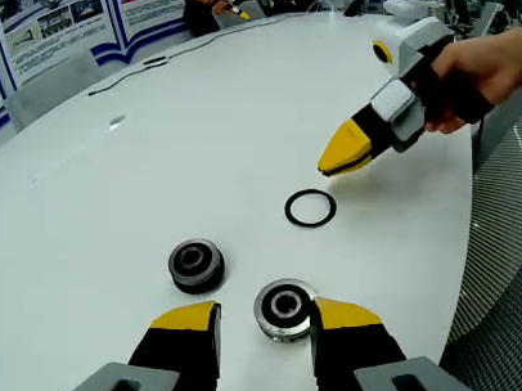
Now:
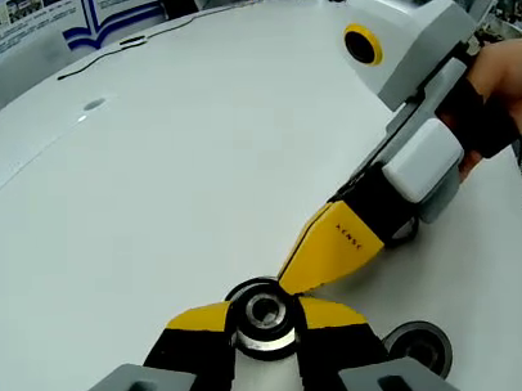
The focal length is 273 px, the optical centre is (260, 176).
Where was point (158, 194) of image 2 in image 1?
[157, 187]
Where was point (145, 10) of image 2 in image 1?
[172, 26]
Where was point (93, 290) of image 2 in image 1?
[104, 247]
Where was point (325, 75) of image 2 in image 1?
[307, 92]
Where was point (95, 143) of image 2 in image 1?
[118, 150]
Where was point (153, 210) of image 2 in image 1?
[152, 197]
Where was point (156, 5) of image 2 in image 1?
[182, 22]
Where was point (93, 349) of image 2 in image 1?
[96, 282]
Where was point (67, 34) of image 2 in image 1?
[97, 49]
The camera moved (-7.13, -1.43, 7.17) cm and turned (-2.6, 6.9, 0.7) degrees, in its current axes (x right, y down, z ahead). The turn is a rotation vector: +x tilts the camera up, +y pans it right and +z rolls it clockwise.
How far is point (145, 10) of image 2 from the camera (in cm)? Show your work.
Match in image 1: (172, 26)
Lens distortion: too large to triangulate
Depth by eye ≈ 202.1 cm
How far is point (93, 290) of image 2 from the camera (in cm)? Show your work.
Match in image 1: (104, 247)
Lens distortion: too large to triangulate
Depth by eye ≈ 15.0 cm
